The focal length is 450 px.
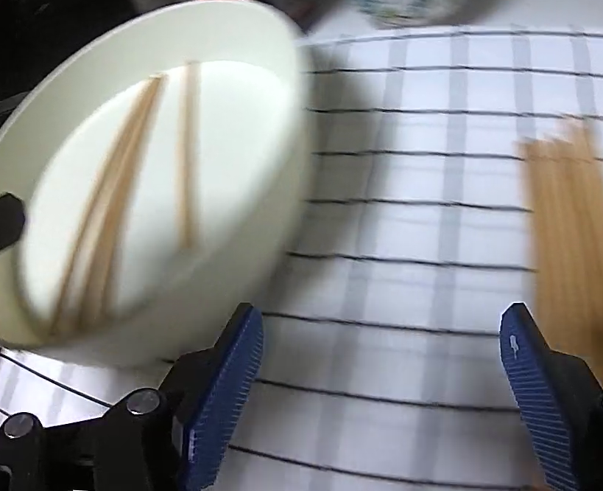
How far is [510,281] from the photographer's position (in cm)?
22.0

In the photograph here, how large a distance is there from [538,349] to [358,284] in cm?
16.7

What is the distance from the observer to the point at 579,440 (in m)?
0.06

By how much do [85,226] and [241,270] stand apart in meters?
0.16

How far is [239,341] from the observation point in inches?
3.84

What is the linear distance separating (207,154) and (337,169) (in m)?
0.09

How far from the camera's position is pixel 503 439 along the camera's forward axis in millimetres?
183

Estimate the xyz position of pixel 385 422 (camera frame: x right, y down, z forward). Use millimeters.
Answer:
(38, 86, 205)

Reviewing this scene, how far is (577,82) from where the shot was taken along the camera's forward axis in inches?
10.29

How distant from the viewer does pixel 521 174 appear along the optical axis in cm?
24.8

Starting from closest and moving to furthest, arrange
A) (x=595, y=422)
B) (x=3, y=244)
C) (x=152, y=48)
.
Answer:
(x=595, y=422)
(x=3, y=244)
(x=152, y=48)

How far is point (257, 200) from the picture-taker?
0.20m

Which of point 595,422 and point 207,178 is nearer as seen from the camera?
point 595,422

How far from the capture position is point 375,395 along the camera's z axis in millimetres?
213

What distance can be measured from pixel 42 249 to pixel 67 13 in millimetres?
270

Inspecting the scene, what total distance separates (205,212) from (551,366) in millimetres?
233

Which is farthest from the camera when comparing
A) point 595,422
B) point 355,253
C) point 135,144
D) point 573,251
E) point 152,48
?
point 152,48

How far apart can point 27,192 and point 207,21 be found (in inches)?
8.43

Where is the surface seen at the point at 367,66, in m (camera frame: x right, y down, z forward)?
(0.048, -0.135, 0.323)

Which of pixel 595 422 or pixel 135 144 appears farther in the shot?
pixel 135 144

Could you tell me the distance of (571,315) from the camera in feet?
0.65

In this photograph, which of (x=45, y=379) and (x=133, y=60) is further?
(x=133, y=60)

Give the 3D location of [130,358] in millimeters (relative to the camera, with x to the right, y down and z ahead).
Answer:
(-93, 61, 227)
